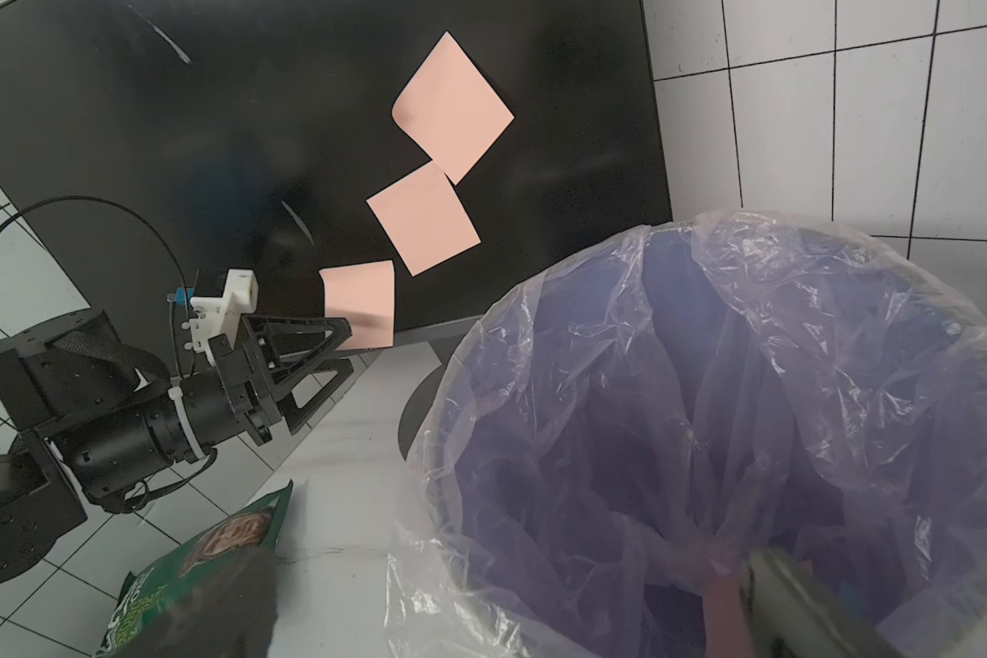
Input: Compute the lateral displacement of the pink scrap near (724, 614) from the center of the fingertips. Measure in m.
Output: 0.140 right
Input: What's the forward offset of the pink scrap near (724, 614) from the fingertips along the tool axis (m)?
Output: 0.141
